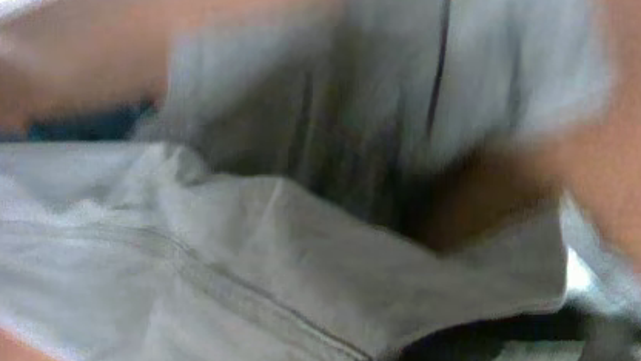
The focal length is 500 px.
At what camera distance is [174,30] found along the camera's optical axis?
2.029 ft

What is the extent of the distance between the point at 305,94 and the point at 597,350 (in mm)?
310

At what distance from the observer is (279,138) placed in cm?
46.0

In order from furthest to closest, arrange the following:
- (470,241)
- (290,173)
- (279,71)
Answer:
(279,71) → (290,173) → (470,241)

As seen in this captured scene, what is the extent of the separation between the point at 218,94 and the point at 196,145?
0.184 ft

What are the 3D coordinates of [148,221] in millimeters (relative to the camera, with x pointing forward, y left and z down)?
(369, 119, 29)

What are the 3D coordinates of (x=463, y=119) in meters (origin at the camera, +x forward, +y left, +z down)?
(0.359, -0.105, -0.045)

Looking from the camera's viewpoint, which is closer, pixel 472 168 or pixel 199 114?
pixel 472 168

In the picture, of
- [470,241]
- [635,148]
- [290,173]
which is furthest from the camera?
[290,173]

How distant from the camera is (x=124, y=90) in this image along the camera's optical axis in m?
0.656

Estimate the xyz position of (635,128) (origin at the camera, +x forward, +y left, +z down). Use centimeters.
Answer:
(29.4, -19.8, -3.3)

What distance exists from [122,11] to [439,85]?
498mm

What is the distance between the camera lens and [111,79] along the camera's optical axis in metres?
0.679

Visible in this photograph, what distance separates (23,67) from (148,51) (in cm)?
32.0

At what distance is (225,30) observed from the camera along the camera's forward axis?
555 mm

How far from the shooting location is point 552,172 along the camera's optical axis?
31.9 cm

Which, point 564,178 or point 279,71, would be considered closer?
point 564,178

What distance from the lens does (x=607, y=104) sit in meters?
0.307

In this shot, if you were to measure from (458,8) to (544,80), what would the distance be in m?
0.094

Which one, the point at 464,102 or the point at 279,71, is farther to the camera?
the point at 279,71

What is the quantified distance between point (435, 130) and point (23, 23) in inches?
30.92

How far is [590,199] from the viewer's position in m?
0.301

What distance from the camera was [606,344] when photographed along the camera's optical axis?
0.252 m
